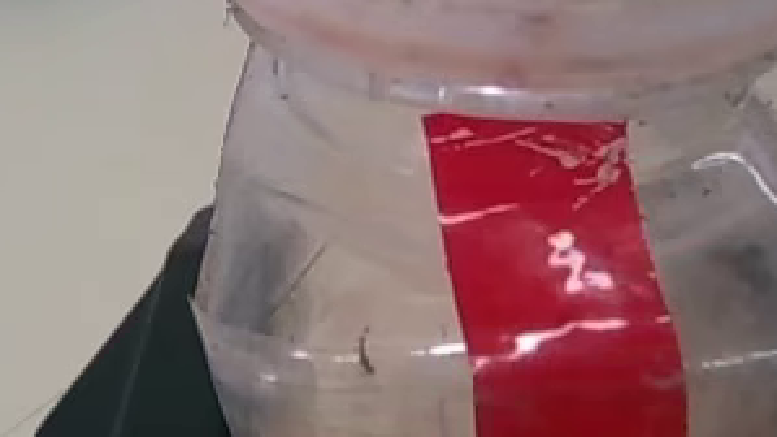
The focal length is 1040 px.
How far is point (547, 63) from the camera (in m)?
0.062
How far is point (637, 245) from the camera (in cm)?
6.1
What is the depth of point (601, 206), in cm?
6.2
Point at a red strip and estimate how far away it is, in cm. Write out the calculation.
Position in the image: (578, 368)
Edges: (480, 434), (684, 411)
Size in pixels = √((684 − 480)² + (434 − 411)²) = 205 px
Actual size ≈ 1.2 cm
Depth = focal length × actual size / size in pixels = 1040 × 1.2 / 205 = 6.1 cm
